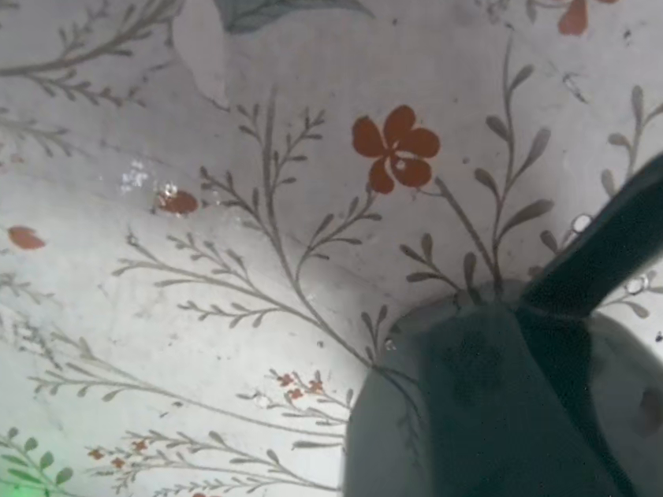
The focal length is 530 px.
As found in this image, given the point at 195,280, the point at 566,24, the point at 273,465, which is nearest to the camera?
the point at 566,24

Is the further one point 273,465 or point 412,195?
point 273,465

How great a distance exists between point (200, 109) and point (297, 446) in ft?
0.313

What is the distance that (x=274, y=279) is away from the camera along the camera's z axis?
0.132m

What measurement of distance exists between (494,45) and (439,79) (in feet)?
0.041

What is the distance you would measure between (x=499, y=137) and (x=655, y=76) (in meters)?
0.034

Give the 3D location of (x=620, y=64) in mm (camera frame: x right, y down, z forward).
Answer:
(60, -35, 108)

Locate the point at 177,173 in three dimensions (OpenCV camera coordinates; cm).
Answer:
(-3.3, -1.5, 12.0)

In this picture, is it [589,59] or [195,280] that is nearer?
[589,59]

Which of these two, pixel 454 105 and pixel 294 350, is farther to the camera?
pixel 294 350

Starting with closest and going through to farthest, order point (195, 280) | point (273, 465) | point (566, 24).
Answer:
point (566, 24), point (195, 280), point (273, 465)

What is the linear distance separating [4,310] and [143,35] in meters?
0.075

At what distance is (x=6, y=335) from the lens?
139 millimetres

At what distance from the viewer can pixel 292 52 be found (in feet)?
0.356

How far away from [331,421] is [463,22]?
10.4 cm

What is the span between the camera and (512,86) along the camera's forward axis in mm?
111

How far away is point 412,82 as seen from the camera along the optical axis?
111 mm

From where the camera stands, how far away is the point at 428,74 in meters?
0.110

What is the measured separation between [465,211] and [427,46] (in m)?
0.035

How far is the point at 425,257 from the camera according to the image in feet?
0.421

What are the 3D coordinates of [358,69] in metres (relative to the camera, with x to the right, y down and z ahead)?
(0.006, -0.033, 0.110)

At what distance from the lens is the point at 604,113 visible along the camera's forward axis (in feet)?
0.371

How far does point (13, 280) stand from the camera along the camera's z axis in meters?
0.132
